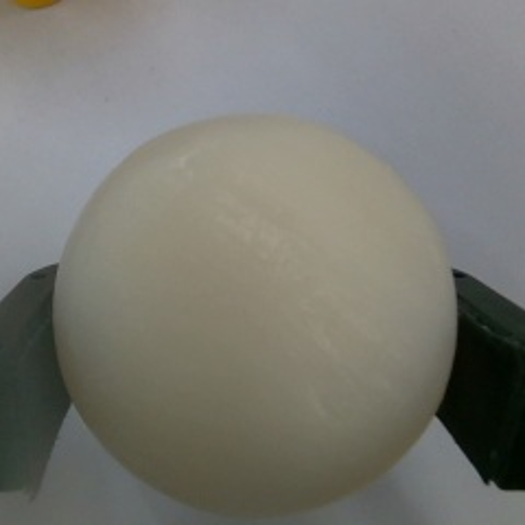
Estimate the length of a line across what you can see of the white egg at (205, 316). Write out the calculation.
True size ≈ 6.2 cm
Edge pixels: (55, 316), (456, 316)
Apparent size = 456 - 55 = 401 px
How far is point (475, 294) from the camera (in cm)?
8.2
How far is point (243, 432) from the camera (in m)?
0.065
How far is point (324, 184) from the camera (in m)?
0.068
